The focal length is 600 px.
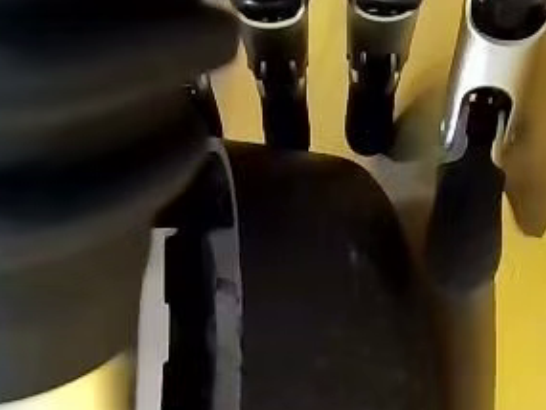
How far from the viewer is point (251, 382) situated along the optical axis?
4.86 inches

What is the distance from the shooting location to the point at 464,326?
0.145m

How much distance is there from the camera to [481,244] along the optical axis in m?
0.120

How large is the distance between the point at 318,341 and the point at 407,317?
27 mm

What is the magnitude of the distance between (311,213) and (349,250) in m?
0.013

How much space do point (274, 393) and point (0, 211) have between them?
0.081 metres

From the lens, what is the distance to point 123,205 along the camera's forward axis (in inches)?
2.45

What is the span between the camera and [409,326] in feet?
0.478

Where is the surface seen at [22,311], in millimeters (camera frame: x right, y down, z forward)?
(-26, 11, 66)

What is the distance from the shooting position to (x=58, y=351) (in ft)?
0.237

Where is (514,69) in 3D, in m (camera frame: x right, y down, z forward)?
(0.047, -0.026, 0.115)

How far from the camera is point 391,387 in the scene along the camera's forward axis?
13.7 cm

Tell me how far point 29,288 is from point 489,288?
0.109m

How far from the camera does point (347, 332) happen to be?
0.136 m

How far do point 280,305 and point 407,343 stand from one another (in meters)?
0.035

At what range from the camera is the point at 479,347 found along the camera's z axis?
14.0 centimetres

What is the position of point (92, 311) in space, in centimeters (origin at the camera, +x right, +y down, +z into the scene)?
(-2.0, 1.2, 7.1)

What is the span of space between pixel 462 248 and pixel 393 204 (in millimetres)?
40
